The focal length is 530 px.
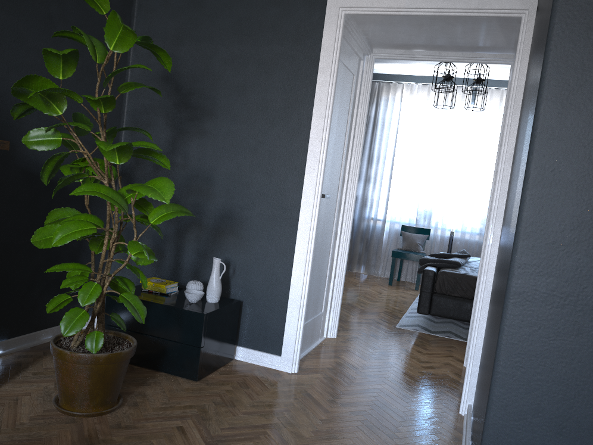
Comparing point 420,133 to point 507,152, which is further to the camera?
point 420,133

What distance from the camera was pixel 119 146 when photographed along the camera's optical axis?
2.29 m

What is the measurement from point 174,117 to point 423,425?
2404 mm

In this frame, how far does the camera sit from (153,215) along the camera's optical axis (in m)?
2.38

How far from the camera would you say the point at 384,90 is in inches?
299

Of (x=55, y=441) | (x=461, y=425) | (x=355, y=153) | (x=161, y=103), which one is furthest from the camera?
(x=355, y=153)

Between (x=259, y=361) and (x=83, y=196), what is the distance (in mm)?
1534

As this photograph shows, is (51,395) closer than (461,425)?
Yes

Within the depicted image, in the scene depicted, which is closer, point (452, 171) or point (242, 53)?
point (242, 53)

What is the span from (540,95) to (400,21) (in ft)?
5.74

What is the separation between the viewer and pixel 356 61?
3.81 meters

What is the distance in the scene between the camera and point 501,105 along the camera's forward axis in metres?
7.03

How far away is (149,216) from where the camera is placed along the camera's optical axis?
2384 millimetres

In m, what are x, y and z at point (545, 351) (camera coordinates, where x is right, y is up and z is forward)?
(0.83, -0.43, 1.75)

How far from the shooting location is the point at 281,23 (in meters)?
3.24

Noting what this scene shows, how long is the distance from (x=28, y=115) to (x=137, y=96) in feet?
2.77

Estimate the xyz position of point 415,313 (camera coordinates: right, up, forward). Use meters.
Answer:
(1.23, -0.94, 5.45)

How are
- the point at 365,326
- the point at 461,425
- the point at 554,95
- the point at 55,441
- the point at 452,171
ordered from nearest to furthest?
the point at 554,95 → the point at 55,441 → the point at 461,425 → the point at 365,326 → the point at 452,171

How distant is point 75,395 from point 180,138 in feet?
5.81

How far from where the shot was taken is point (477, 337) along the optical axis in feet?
9.41

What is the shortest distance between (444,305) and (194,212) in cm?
242

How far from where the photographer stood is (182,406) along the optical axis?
8.44 ft

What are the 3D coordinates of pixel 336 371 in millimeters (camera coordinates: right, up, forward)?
(257, -953, 3368)
